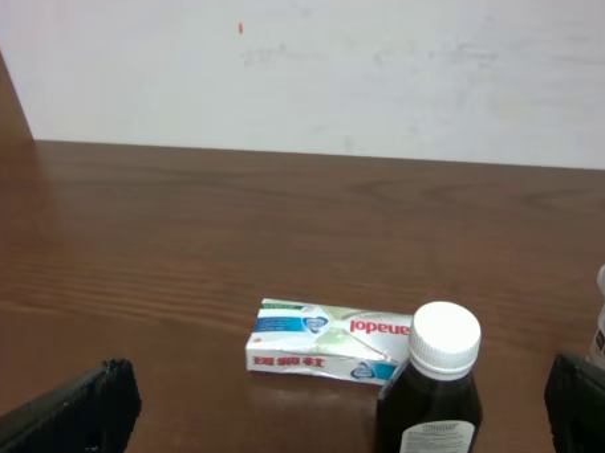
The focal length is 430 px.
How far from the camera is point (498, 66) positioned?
0.522 metres

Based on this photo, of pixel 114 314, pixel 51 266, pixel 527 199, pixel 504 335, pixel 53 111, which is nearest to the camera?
pixel 504 335

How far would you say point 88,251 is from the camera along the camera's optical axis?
0.436 m

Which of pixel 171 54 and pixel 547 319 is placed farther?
pixel 171 54

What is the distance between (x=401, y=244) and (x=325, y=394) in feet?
0.627

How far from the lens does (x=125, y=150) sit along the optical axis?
0.662 meters

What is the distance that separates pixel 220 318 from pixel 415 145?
383 mm

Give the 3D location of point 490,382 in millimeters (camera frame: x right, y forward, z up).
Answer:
(128, 284, -106)

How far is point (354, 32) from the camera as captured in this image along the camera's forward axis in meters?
0.537

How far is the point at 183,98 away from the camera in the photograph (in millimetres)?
628

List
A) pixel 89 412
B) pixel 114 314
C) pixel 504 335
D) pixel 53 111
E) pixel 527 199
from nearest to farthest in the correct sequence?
pixel 89 412, pixel 504 335, pixel 114 314, pixel 527 199, pixel 53 111

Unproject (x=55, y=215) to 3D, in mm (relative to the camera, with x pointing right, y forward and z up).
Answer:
(-277, 501, 13)

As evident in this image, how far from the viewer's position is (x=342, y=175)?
0.566m

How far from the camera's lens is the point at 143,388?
295mm

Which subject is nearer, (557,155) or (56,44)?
(557,155)

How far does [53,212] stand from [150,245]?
0.483 feet

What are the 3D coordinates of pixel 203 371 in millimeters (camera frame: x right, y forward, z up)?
(-68, 304, -101)

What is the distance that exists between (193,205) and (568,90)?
19.15 inches

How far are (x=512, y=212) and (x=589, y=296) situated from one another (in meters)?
0.142

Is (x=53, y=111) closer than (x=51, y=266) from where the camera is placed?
No

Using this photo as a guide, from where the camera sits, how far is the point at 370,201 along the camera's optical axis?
0.503m

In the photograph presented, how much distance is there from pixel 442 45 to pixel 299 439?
1.560 feet

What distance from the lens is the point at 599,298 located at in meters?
0.349
